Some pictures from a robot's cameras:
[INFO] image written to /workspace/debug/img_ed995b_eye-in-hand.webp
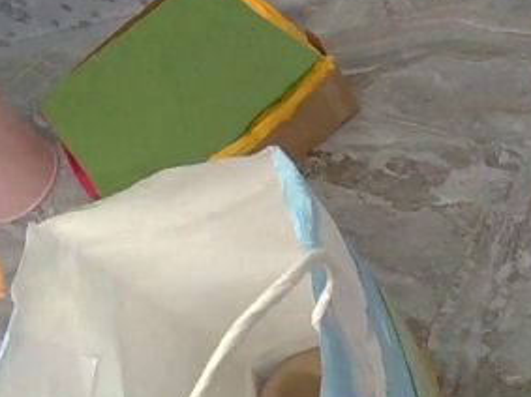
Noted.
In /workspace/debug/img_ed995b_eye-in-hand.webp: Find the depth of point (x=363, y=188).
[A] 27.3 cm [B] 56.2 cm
[B] 56.2 cm
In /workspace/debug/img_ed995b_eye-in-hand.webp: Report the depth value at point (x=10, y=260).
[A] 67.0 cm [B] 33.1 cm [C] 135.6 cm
[A] 67.0 cm
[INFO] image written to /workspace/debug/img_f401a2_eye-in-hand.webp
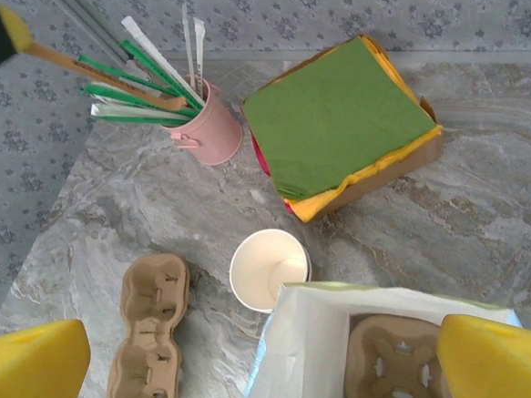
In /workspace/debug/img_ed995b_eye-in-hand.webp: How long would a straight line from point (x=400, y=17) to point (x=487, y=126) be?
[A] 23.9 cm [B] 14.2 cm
[B] 14.2 cm
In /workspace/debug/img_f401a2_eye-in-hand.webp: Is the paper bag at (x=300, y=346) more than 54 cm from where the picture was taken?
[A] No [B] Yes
[A] No
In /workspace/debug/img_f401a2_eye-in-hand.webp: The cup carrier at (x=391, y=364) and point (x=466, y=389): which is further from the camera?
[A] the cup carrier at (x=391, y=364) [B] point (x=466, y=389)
[A] the cup carrier at (x=391, y=364)
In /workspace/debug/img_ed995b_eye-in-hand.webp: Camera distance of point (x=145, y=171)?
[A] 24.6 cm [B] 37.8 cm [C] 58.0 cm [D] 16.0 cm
[C] 58.0 cm
